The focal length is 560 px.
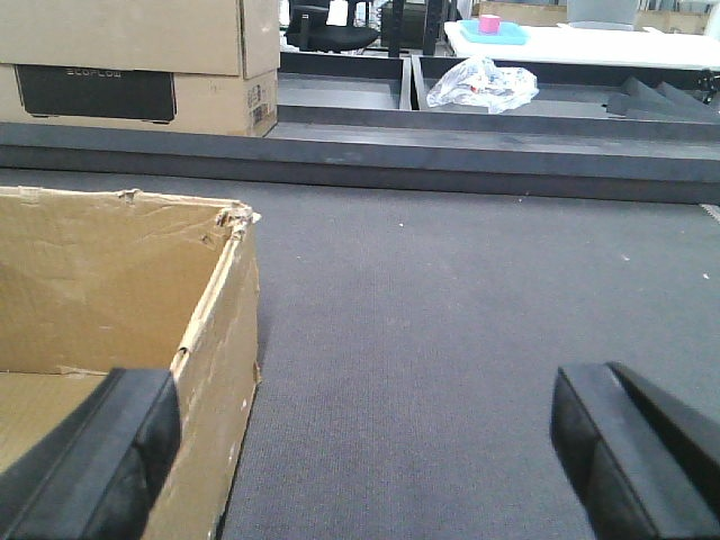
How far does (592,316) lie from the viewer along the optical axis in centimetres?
62.7

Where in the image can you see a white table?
(608, 45)

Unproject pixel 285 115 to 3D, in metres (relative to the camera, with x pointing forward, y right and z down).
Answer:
(1.117, -0.150, -0.273)

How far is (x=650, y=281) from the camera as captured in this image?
0.69 meters

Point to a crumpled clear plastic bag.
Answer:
(486, 86)

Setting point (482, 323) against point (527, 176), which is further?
point (527, 176)

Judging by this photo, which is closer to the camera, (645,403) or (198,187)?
(645,403)

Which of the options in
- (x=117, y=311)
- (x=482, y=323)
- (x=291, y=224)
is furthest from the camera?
(x=291, y=224)

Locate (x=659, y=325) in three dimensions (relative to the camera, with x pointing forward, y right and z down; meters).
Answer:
(0.618, 0.330, 0.082)

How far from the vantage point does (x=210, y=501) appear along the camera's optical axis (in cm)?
41.1

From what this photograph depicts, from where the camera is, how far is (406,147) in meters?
0.87

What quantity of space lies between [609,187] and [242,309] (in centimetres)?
69.1

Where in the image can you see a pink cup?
[488, 21]

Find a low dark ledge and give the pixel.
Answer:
(451,151)

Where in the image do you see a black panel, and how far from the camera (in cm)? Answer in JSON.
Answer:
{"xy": [97, 93], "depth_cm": 85.2}

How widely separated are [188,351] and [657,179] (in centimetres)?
83.0

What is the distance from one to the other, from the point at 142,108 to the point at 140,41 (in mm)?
107

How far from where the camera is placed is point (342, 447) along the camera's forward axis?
460mm

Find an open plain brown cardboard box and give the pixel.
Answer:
[218, 371]

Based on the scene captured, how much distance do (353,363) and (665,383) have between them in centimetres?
30.3

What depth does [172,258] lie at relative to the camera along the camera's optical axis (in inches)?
16.83

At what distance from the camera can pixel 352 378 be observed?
1.748 ft

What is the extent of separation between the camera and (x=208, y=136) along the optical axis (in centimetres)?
85.1
